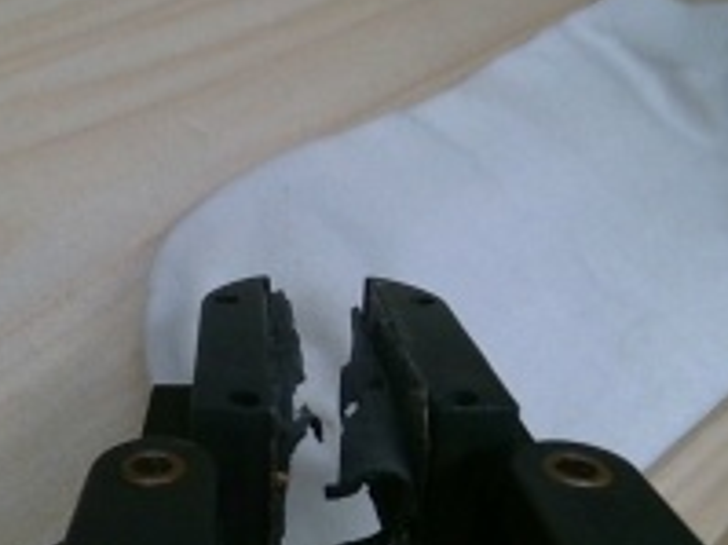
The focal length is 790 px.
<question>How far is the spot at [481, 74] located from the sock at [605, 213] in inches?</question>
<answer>1.6 inches</answer>
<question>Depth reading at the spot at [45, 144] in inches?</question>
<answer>5.5 inches</answer>
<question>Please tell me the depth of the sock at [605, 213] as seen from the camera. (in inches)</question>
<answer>6.8 inches</answer>
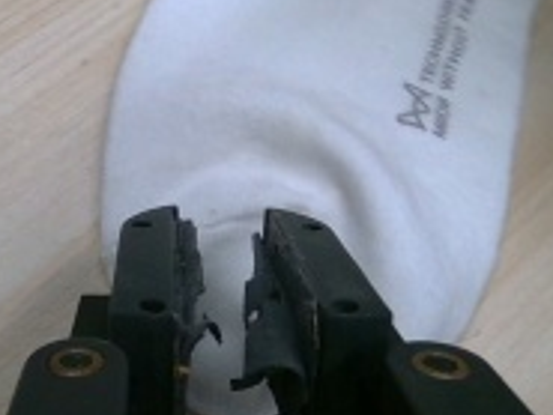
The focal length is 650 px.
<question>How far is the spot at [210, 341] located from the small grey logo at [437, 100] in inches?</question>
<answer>3.0 inches</answer>
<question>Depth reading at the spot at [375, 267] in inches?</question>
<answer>4.2 inches</answer>
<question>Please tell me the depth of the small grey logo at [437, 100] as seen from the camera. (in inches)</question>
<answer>5.6 inches</answer>
